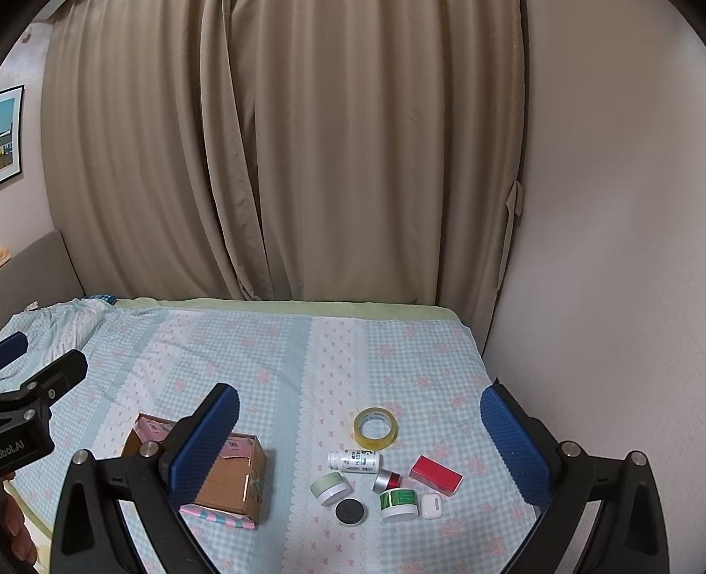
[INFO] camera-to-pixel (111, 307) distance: 94.8 centimetres
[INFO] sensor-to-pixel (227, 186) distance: 85.4 centimetres
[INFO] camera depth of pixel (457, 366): 74.4 centimetres
